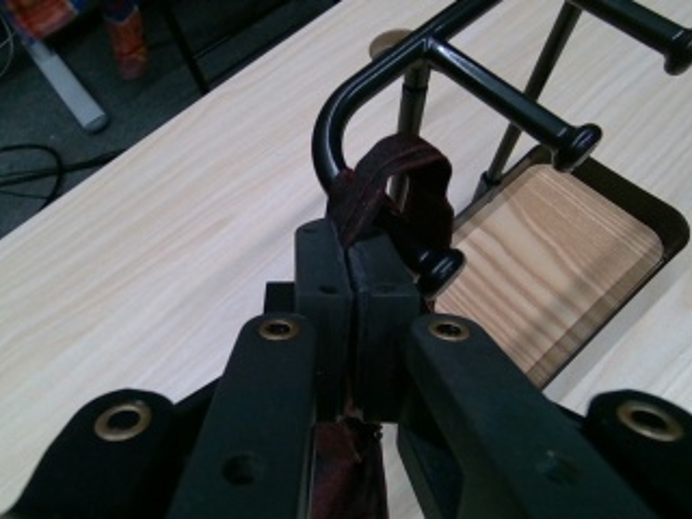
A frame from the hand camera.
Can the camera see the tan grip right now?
No
